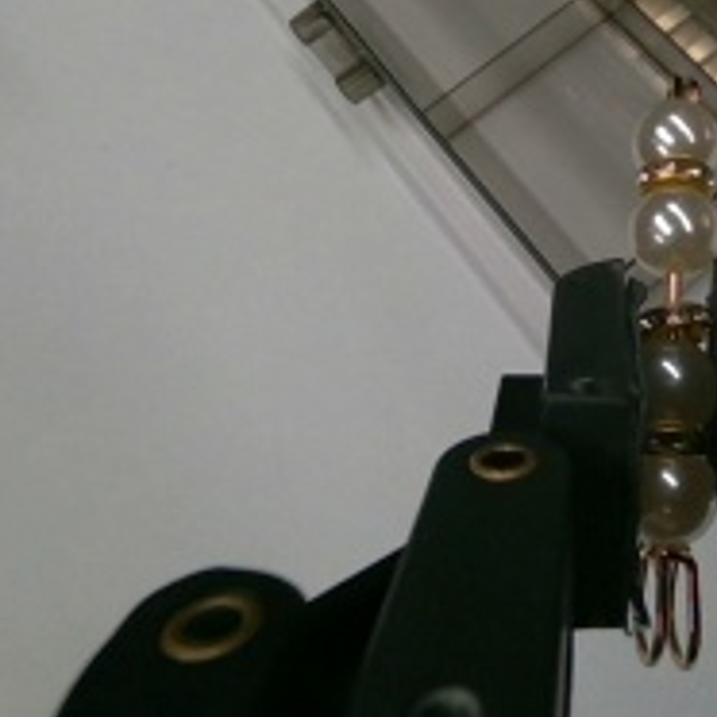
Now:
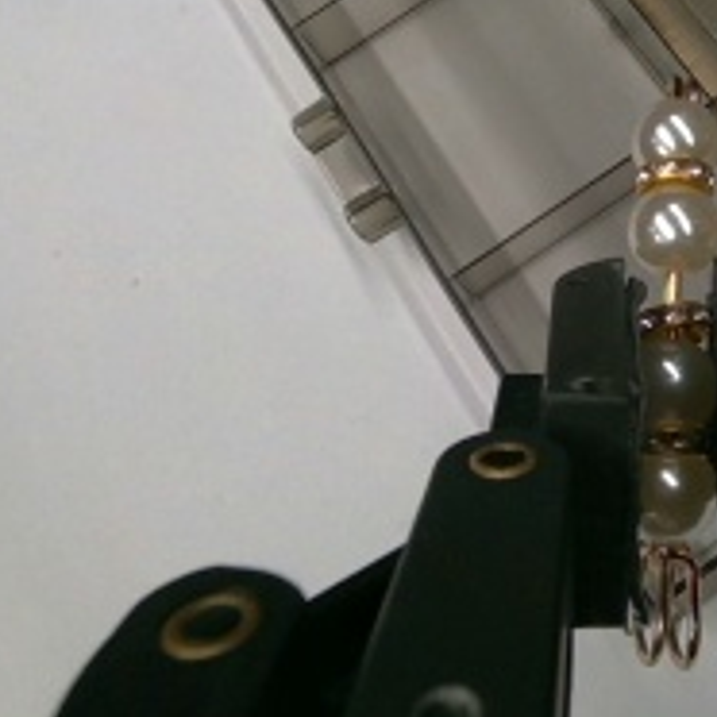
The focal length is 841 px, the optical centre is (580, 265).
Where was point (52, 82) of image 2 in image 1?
[87, 15]
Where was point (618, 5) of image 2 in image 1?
out of view
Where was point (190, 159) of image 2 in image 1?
[204, 63]
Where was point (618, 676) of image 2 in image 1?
hidden
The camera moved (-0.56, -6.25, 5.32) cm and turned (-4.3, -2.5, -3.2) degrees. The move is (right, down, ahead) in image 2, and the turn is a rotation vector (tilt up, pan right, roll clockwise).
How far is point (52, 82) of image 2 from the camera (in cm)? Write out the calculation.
Match in image 1: (87, 15)
Lens distortion: small
Without the rotation = (87, 15) rotated by (4.3, 2.5, 3.2) degrees = (139, -75)
Disparity in y = -75 − 82 = -157 px
Pixels from centre = -75 − 265 = -340 px
Depth = (focal length × move down − pixels from centre × move ahead) / disparity = (841 × (-6.25) − (-340) × 5.32) / (-157) = (-5256.25 − (-1808.8)) / (-157) = -3447.45 / (-157) = 22.0 cm
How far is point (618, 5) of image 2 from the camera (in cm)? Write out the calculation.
Match in image 1: out of view, so can't triangulate
Depth ≈ 20.3 cm
